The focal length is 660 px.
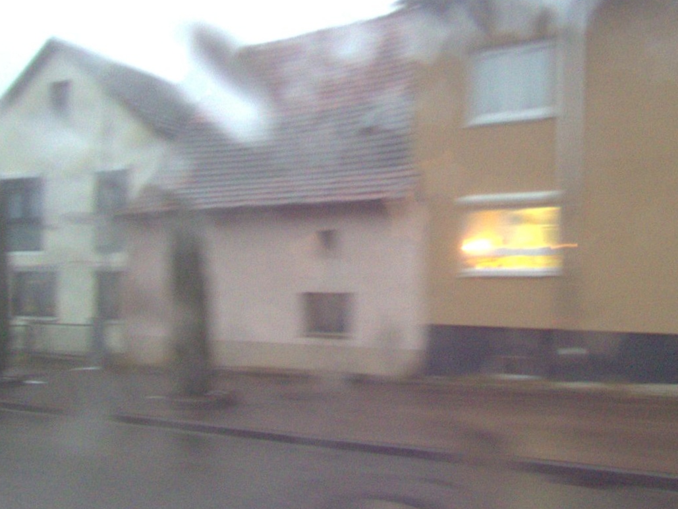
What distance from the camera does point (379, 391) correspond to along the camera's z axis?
33.2 ft

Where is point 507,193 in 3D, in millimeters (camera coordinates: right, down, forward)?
(2762, -961, 10663)

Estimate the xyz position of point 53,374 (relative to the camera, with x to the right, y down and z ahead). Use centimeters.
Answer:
(-594, 246, 1397)

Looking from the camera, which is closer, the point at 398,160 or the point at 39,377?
the point at 398,160

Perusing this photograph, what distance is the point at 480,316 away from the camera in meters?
10.9

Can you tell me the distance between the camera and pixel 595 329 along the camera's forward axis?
9.94 meters

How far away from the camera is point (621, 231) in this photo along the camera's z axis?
984 cm

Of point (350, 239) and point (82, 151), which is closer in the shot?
point (350, 239)

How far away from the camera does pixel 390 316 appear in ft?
38.5

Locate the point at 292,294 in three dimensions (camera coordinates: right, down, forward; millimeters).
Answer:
(-896, 767, 12899)

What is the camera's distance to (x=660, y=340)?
947 centimetres

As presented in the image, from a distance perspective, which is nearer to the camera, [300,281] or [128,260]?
[300,281]

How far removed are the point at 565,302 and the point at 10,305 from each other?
31.8 feet

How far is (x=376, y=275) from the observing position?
11950mm

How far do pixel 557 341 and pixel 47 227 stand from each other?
15.0 meters

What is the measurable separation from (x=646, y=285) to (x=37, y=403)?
364 inches

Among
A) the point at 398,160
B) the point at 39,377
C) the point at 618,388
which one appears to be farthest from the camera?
the point at 39,377

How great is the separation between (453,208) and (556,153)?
189cm

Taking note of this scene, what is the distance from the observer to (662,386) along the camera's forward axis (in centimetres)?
912

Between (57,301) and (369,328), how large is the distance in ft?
50.8

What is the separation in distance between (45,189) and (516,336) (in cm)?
1470

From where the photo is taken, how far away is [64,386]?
11.8 m

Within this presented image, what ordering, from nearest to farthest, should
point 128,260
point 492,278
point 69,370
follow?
1. point 492,278
2. point 69,370
3. point 128,260
